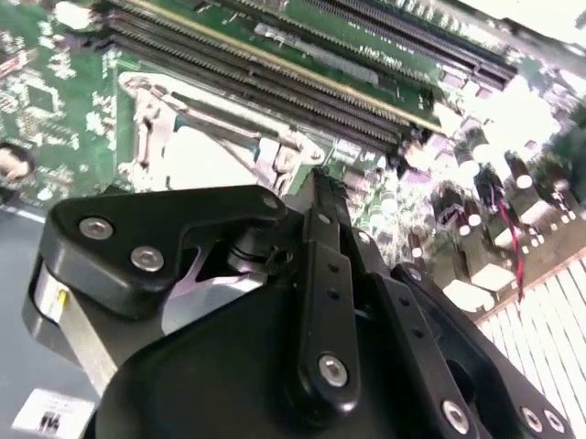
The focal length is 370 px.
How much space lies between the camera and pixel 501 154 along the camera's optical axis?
165 millimetres

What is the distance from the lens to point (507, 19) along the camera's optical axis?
0.071m

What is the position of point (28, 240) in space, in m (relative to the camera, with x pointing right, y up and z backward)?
(-0.166, -0.015, -0.227)

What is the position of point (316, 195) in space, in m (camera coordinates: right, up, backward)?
(0.010, 0.009, -0.143)

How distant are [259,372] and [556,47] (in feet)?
0.282

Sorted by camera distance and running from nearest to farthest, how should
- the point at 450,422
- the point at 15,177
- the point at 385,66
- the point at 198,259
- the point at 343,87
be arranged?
the point at 450,422 < the point at 198,259 < the point at 343,87 < the point at 385,66 < the point at 15,177

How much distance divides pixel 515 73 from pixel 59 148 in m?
0.226

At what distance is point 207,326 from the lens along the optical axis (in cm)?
6.8

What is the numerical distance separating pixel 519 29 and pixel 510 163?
0.111m

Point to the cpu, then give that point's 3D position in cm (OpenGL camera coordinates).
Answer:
(197, 155), at (-4.7, 3.1, -18.2)

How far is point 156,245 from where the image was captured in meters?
0.076

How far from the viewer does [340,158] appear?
18.0cm

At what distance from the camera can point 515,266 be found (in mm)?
178

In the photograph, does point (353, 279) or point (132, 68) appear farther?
point (132, 68)

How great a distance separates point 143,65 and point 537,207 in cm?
18.9

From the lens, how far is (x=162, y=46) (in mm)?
155

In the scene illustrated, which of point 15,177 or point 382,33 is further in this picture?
point 15,177

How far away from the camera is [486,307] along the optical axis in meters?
0.192
